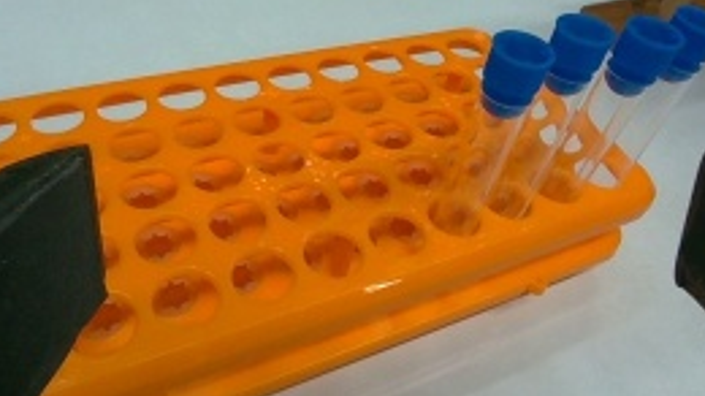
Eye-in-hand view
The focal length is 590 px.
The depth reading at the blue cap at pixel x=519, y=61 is 16 centimetres.
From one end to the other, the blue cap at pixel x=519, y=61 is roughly 2 centimetres.
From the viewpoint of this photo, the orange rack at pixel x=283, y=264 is 18 centimetres away.
